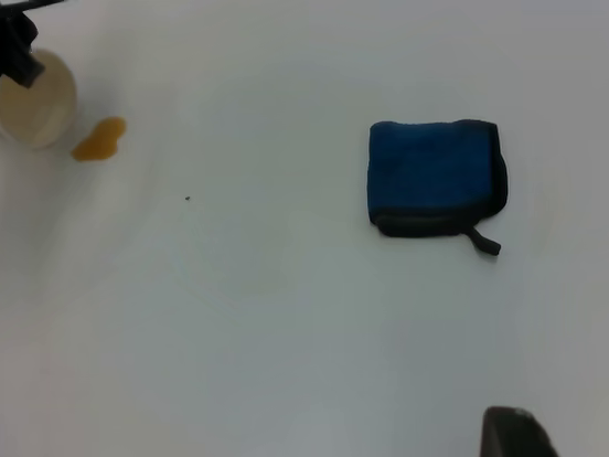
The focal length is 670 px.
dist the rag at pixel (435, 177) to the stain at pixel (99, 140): 31.4 cm.
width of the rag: 11.7 cm.
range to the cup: 59.6 cm.
